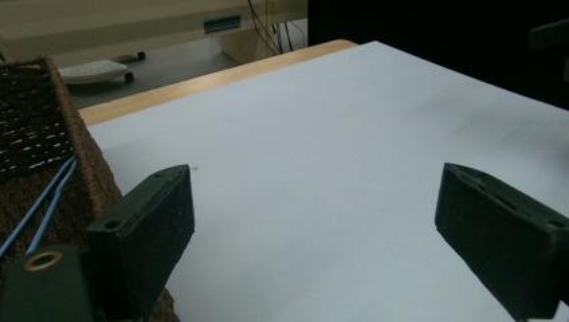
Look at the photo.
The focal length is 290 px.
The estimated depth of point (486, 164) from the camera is 14.1 inches.
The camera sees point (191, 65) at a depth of 74.5 inches.
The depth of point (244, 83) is 19.7 inches.
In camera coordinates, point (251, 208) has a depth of 11.6 inches.
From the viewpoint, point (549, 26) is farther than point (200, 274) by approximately 3.7 inches.
